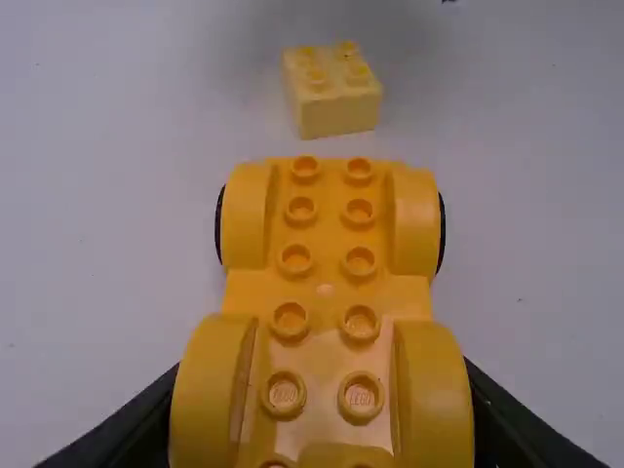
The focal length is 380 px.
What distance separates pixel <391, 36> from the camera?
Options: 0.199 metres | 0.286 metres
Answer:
0.199 metres
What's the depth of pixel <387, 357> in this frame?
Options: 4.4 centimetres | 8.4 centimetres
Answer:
8.4 centimetres
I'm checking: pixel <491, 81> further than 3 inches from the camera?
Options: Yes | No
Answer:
Yes
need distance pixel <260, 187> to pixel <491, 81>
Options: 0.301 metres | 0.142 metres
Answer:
0.142 metres
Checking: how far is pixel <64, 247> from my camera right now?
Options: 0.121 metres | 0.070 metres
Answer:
0.121 metres
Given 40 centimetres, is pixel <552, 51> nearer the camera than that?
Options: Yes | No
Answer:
Yes
